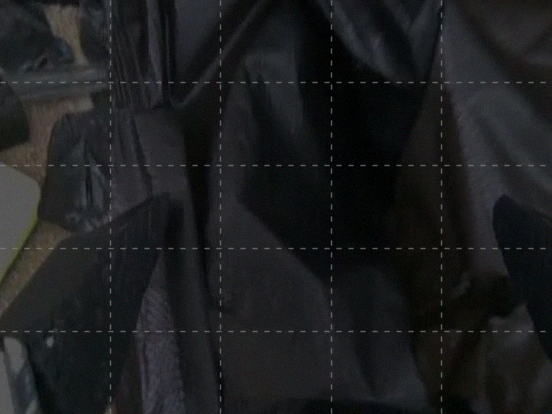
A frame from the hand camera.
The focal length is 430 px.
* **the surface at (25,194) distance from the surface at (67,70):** 4.2 inches
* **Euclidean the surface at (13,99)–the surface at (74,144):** 2.2 inches
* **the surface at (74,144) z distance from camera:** 15.7 inches
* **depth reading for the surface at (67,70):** 16.6 inches
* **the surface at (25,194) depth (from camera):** 14.3 inches
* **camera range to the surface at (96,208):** 15.5 inches
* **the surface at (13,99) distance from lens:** 15.1 inches
